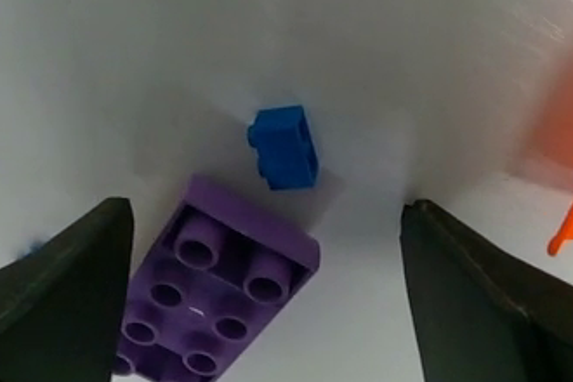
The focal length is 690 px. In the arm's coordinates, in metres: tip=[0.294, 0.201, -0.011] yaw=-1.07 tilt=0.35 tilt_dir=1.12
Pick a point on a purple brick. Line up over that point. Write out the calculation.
Purple brick: at (224, 266)
Going straight down, the gripper lands at: (265, 208)
Gap right in the image ≈ -0.007 m
Gap up in the image ≈ -0.011 m
Image right, in the arm's axes = (cos(yaw), sin(yaw)) = (cos(-1.07), sin(-1.07)) = (0.480, -0.877)
Image up, in the arm's axes = (-sin(yaw), cos(yaw)) = (0.877, 0.480)
Move = gap right * image right + gap up * image up = -0.007 * (0.480, -0.877) + (-0.011) * (0.877, 0.480) = (-0.013, 0.001) m
New position = tip + move = (0.294, 0.201) + (-0.013, 0.001) = (0.281, 0.202) m
Distance to move = sqrt((-0.013)^2 + 0.001^2) = 0.013 m
Already lined up (within 0.02 m)? 0.013 < 0.02, so yes
